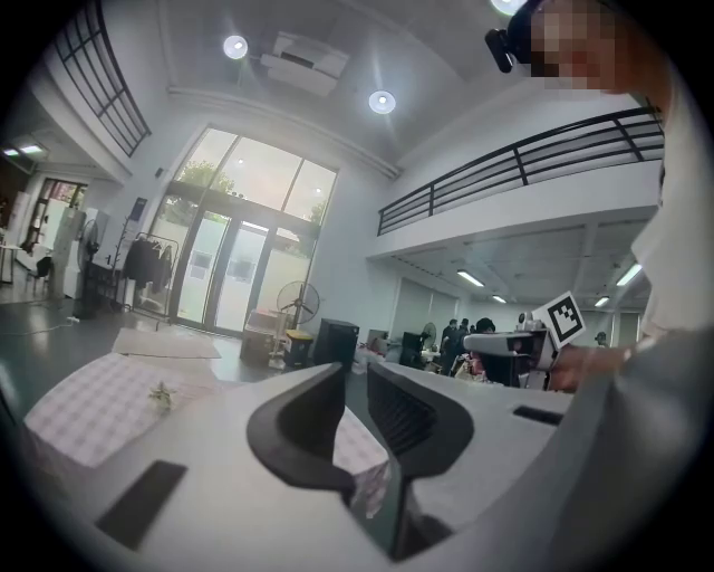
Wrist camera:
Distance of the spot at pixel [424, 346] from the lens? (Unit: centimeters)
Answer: Depth: 461.5cm.
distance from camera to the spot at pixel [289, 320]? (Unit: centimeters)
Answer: I'd estimate 302.0cm.
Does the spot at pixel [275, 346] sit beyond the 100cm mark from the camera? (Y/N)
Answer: Y
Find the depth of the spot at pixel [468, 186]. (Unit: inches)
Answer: Roughly 83.8in from the viewpoint.
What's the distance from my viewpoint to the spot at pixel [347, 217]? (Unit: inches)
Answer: I'd say 149.4in.
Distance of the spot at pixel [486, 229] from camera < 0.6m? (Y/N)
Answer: N
